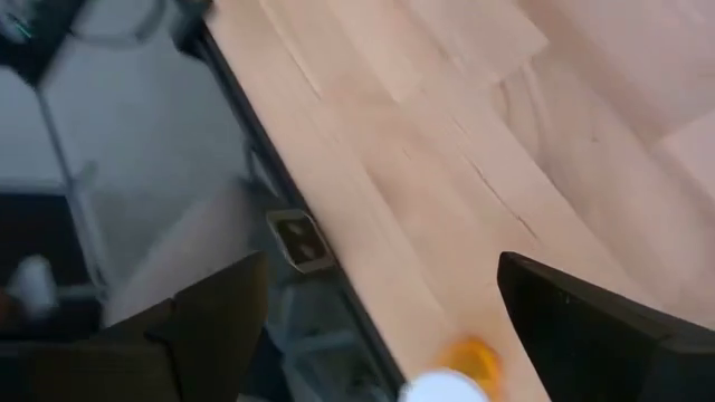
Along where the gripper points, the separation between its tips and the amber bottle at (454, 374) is 1.3 inches.
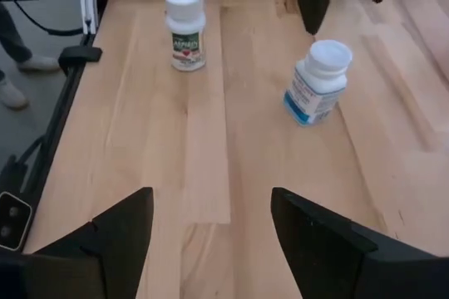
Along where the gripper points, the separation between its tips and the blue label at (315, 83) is 6.9 inches.
